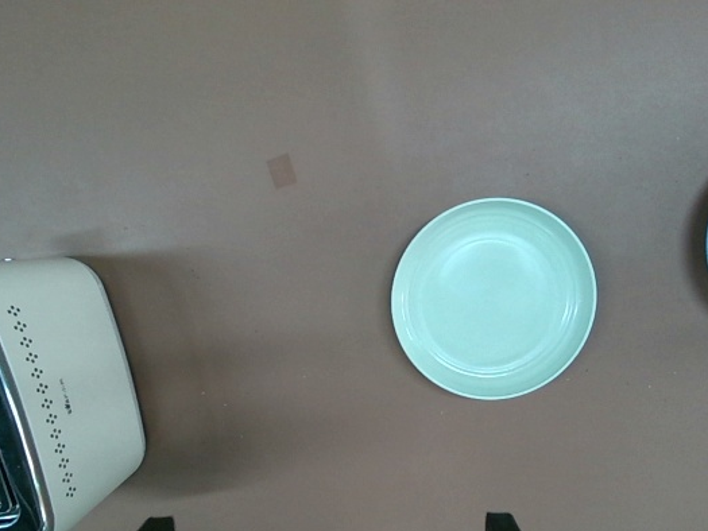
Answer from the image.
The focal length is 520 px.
[request] Gust hitting the mint-green plate at 492,283 on its centre-facing side: would it move right or left in the photo?
A) right B) left
[reply] A
[request] If someone wants the gripper to back off from the toaster, which way, right or left, should they move it in the camera's view?
A) right B) left
[reply] A
[request] If you stood opposite the camera facing the lens, which side is the toaster on, left or right?
A) right B) left
[reply] A
